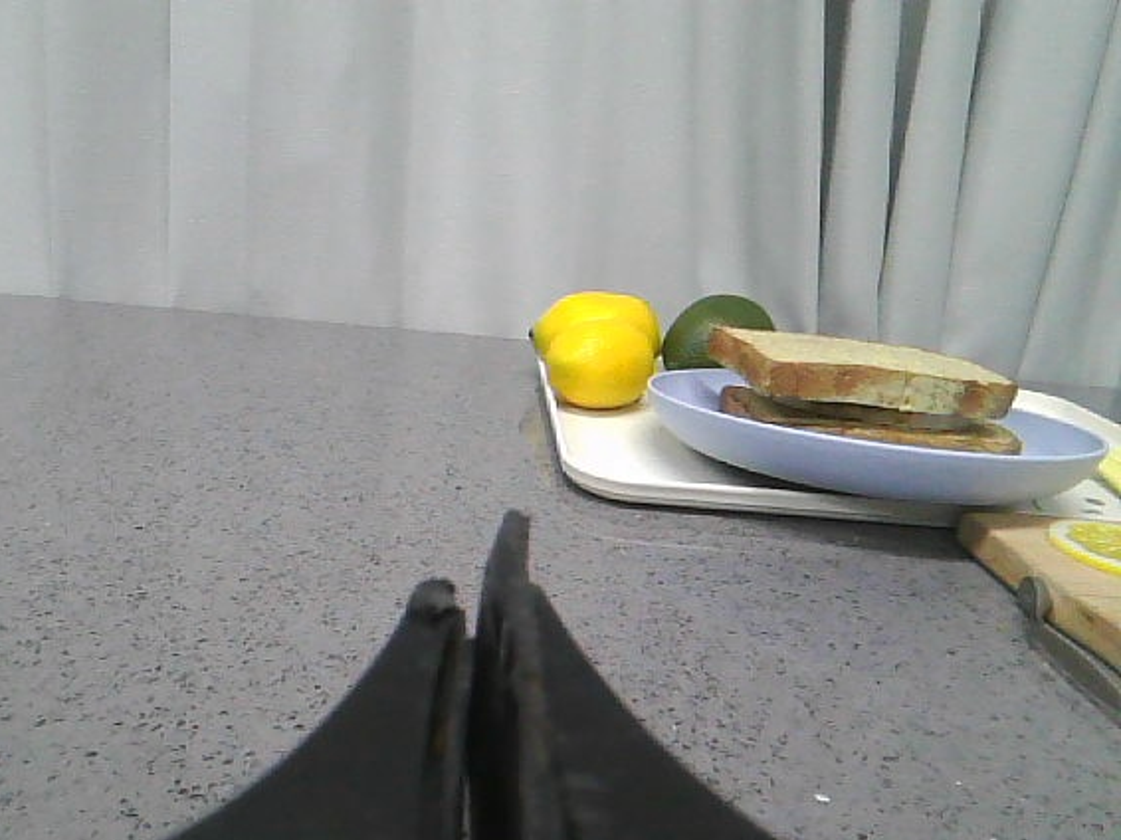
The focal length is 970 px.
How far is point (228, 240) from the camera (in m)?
0.760
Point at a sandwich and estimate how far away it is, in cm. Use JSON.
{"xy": [811, 381], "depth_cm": 47.2}
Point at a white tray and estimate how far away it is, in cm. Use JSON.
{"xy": [616, 454], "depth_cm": 52.8}
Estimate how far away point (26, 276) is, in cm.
76.8
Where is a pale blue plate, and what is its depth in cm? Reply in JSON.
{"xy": [880, 460], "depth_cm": 41.2}
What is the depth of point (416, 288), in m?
0.783
